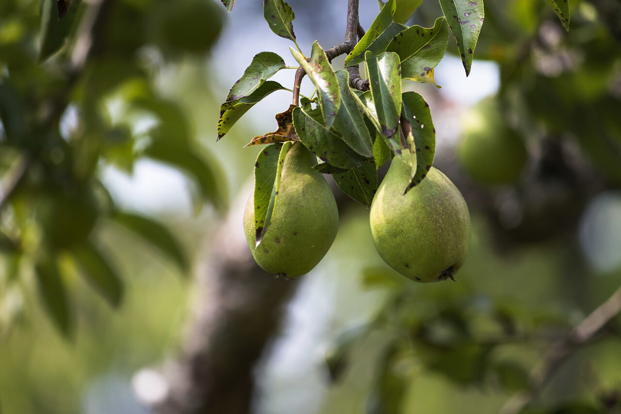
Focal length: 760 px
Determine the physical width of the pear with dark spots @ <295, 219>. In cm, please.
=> 6.2 cm
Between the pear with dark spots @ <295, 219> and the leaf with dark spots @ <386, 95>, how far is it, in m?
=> 0.103 m
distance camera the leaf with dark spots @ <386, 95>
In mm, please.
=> 451 mm
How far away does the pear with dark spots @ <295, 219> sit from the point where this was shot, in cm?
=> 49.6 cm
